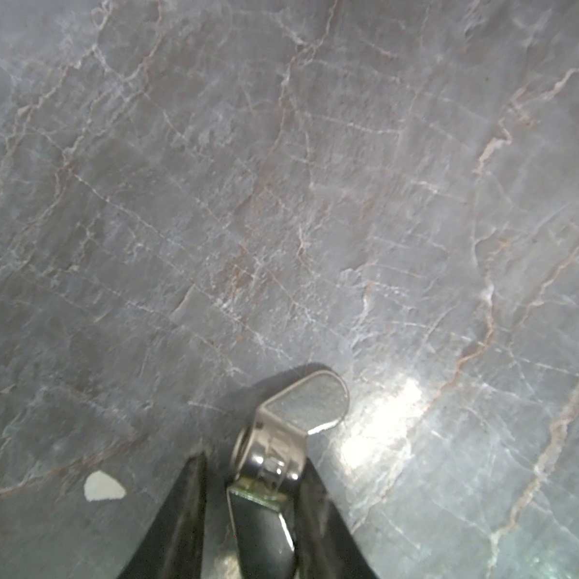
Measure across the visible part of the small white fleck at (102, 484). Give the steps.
Real size ≈ 1.1 cm
Opposite edges: (84, 486), (120, 483)
Apparent size = √((120 − 84)² + (486 − 483)²) = 36 px
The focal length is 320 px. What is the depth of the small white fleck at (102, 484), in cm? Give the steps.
Depth = focal length × real size ÷ apparent size = 320 × 1.1 ÷ 36 = 9.8 cm
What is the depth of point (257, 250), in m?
0.102
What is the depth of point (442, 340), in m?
0.101
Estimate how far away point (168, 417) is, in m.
0.100
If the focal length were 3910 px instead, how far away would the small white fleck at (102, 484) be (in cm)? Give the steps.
Depth = focal length × real size ÷ apparent size = 3910 × 1.1 ÷ 36 = 119.5 cm
